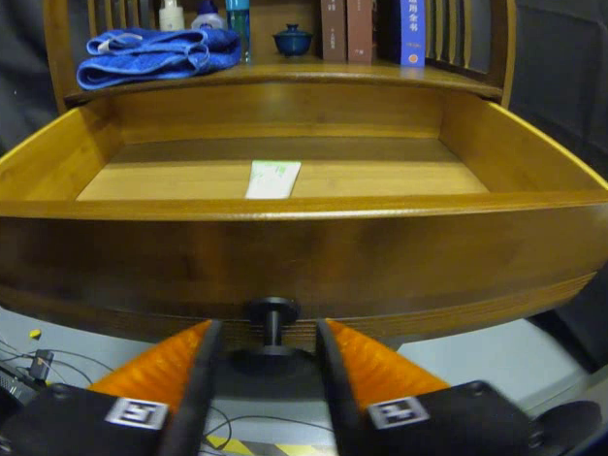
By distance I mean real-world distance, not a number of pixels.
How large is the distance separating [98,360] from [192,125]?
0.945 metres

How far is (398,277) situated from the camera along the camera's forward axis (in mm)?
134

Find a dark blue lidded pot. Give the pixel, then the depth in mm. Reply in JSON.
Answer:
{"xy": [291, 39], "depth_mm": 435}

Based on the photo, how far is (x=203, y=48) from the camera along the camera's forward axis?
0.283 m

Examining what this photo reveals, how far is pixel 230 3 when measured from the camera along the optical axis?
0.373 metres

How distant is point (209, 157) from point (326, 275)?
0.311 metres

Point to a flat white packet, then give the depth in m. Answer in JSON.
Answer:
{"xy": [272, 179], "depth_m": 0.340}

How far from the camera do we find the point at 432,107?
1.299 ft

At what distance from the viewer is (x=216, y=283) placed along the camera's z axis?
0.130 meters

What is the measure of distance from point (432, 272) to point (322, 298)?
0.052 m

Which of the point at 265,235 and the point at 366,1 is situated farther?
the point at 366,1

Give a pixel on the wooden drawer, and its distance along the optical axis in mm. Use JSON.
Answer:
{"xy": [284, 256], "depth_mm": 121}

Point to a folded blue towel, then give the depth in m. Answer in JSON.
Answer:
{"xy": [156, 53], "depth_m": 0.270}

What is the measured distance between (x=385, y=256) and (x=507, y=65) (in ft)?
1.053

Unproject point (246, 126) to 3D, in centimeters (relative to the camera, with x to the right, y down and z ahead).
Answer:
(-7.9, -16.3, 41.9)

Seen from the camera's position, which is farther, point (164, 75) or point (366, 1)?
point (366, 1)

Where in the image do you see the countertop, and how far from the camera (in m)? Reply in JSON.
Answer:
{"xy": [312, 72], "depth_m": 0.286}

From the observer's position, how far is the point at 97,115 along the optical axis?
0.329 meters

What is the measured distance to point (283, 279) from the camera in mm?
130

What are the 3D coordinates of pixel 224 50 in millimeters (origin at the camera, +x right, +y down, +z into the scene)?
(-99, -265, 345)

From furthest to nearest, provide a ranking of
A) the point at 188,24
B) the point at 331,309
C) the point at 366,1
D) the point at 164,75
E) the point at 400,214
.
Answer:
the point at 188,24 → the point at 366,1 → the point at 164,75 → the point at 331,309 → the point at 400,214

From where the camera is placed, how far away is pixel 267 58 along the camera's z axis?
449 millimetres
